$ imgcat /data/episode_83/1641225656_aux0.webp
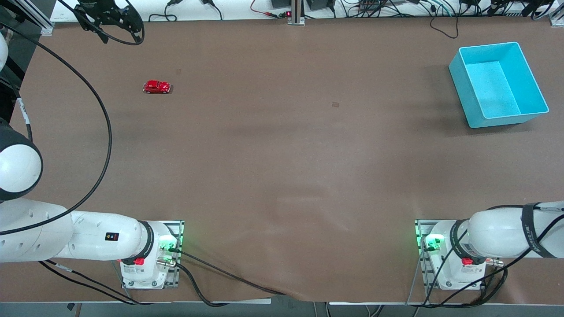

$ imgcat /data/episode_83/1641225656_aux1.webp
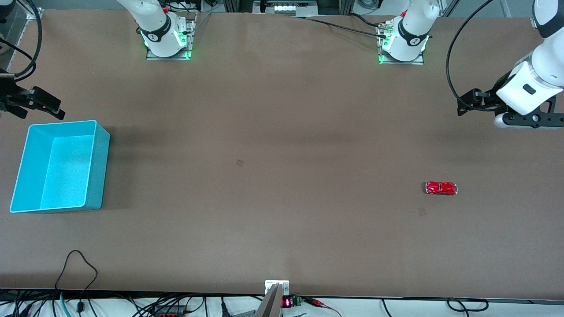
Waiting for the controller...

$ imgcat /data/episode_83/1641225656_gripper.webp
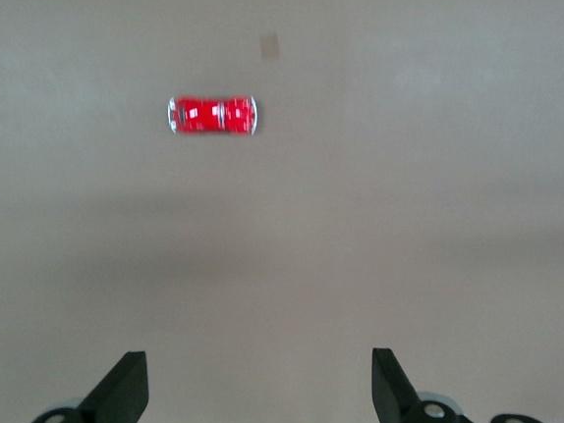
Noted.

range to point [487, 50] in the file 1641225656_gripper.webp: 484 mm.
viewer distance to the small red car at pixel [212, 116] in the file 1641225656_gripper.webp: 490 mm.
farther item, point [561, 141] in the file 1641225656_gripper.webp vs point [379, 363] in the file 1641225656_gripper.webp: Point [561, 141] in the file 1641225656_gripper.webp.
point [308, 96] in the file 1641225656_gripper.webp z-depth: 504 mm.
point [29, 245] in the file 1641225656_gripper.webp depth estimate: 556 mm.
